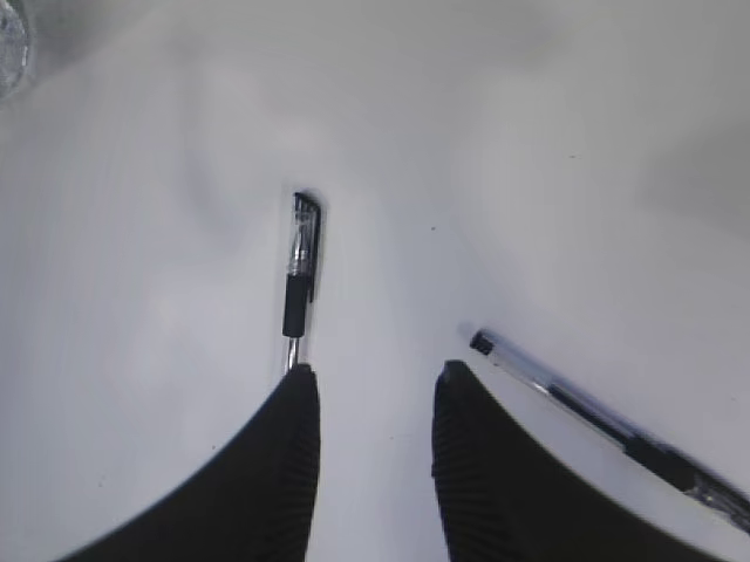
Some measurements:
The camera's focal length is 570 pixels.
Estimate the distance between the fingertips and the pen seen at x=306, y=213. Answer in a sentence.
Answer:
The pen seen at x=306, y=213 sits 152 millimetres from the gripper's fingertips.
